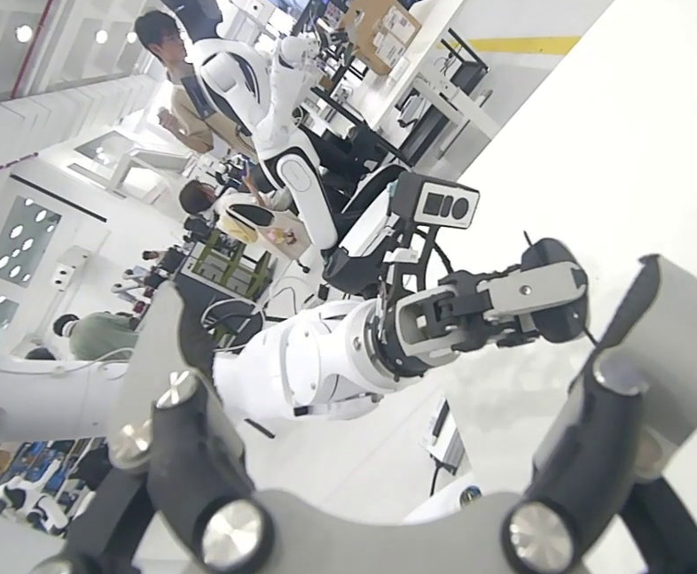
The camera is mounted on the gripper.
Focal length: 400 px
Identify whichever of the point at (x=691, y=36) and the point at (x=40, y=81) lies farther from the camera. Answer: The point at (x=40, y=81) is the farther one.
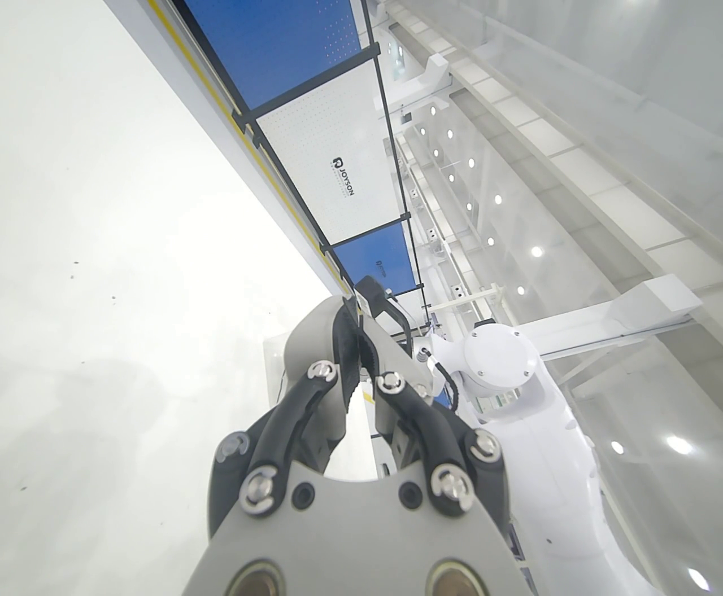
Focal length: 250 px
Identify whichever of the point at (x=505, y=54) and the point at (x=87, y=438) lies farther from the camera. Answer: The point at (x=505, y=54) is the farther one.
